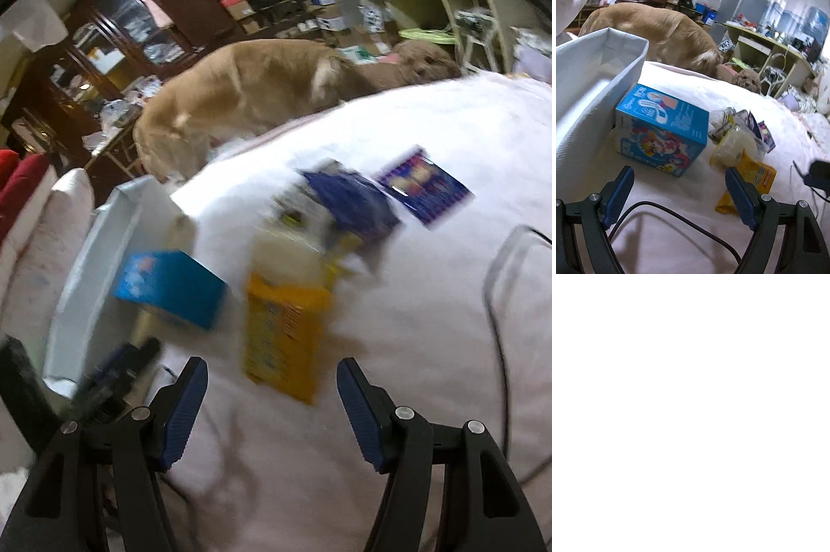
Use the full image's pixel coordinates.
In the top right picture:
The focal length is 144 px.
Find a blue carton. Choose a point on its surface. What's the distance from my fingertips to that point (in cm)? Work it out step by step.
Where the fingertips would meet: at (678, 167), depth: about 13.1 cm
Blue carton: at (662, 127), depth: about 13.9 cm
Ahead = object depth - fingertip depth = 13.9 - 13.1 = 0.8 cm
Right of the fingertips: about -1.5 cm
Down from the fingertips: about -3.7 cm
Total distance = sqrt(ahead^2 + right^2 + down^2) = sqrt(0.8^2 + (-1.5)^2 + (-3.7)^2) = 4.1 cm
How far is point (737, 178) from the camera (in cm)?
8.8
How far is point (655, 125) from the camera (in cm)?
13.9
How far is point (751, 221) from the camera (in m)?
0.06
